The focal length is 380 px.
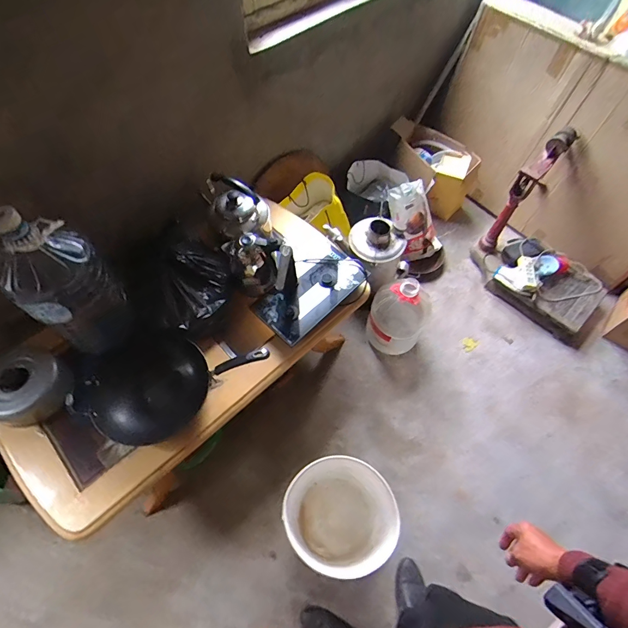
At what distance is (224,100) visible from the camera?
1290 mm

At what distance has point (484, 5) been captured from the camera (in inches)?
58.77

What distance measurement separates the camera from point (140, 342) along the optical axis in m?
1.114

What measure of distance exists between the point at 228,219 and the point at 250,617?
1256 millimetres

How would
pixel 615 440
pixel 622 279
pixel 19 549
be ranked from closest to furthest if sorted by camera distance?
pixel 19 549 → pixel 615 440 → pixel 622 279

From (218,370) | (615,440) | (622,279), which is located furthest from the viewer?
(622,279)

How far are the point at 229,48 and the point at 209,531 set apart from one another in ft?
5.112

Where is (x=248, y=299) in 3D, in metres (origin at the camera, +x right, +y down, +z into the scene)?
(-0.204, -0.046, 1.177)

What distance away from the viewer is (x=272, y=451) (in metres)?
1.377

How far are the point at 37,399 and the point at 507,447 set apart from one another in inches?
62.04

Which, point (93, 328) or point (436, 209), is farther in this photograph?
point (436, 209)

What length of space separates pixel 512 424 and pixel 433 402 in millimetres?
308

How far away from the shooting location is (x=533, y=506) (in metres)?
1.345

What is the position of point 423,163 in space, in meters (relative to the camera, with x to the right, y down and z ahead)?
(0.513, -0.701, 1.772)

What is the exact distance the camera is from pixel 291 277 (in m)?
1.198

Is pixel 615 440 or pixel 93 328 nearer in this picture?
pixel 93 328

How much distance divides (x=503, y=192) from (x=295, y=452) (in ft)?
5.203

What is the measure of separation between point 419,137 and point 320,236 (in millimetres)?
850

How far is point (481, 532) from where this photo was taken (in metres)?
1.277

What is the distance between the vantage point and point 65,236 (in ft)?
2.900

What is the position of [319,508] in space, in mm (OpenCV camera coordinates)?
(20, 676, 1320)

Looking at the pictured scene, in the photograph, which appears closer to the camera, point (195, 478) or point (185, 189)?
point (195, 478)

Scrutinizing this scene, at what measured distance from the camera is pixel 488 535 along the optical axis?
127.5cm
